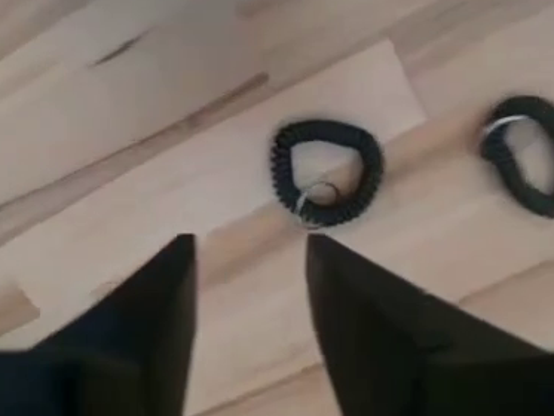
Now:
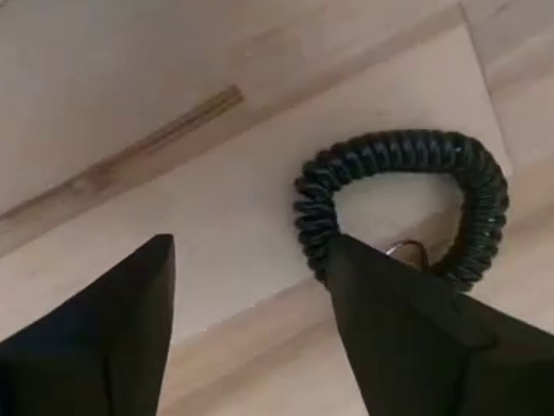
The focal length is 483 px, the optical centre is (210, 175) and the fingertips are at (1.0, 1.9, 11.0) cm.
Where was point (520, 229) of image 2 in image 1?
[431, 155]
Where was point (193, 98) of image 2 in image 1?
[241, 79]
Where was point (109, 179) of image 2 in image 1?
[196, 122]
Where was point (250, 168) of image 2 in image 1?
[265, 121]
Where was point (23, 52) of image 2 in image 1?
[155, 56]
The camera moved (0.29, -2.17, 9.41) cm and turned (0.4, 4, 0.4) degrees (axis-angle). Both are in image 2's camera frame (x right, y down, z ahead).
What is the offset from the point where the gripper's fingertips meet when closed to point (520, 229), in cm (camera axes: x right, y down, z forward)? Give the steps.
Match in image 1: (431, 155)
Lens distortion: small
With the camera's turn undone = (431, 155) rotated by (-0.4, -4, -0.4) degrees = (391, 158)
Disparity in x = 391 - 520 = -129 px
Pixels from centre = 391 - 210 = 181 px
Depth = (focal length * move right - pixels from centre * move ahead) / disparity = (483 * 0.29 - 181 * 9.41) / (-129) = (140.07 - 1703.21) / (-129) = -1563.14 / (-129) = 12.1 cm
Right of the camera = (x - centre x) * depth / focal length = (520 - 210) * 12.1 / 483 = 7.8 cm
Down from the camera = (y - centre y) * depth / focal length = (229 - 175) * 12.1 / 483 = 1.4 cm
Offset = (right, down, depth) - fingertips = (7.8, 1.4, 12.1) - (1.0, 1.9, 11.0) = (6.8, -0.5, 1.1) cm
Would the fingertips close on that exact spot? no
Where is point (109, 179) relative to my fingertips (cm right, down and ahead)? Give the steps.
Match in image 1: (196, 122)
Lens distortion: small
With the camera's turn undone = (196, 122) rotated by (-0.4, -4, -0.4) degrees = (162, 125)
Disparity in y = 125 - 179 = -54 px
Pixels from centre = 125 - 175 = -50 px
Depth = (focal length * move down - pixels from centre * move ahead) / disparity = (483 * (-2.17) - (-50) * 9.41) / (-54) = (-1048.11 - (-470.5)) / (-54) = -577.61 / (-54) = 10.7 cm
Right of the camera = (x - centre x) * depth / focal length = (109 - 210) * 10.7 / 483 = -2.2 cm
Down from the camera = (y - centre y) * depth / focal length = (179 - 175) * 10.7 / 483 = 0.1 cm
Offset = (right, down, depth) - fingertips = (-2.2, 0.1, 10.7) - (1.0, 1.9, 11.0) = (-3.2, -1.8, -0.3) cm
Would the fingertips close on that exact spot? no
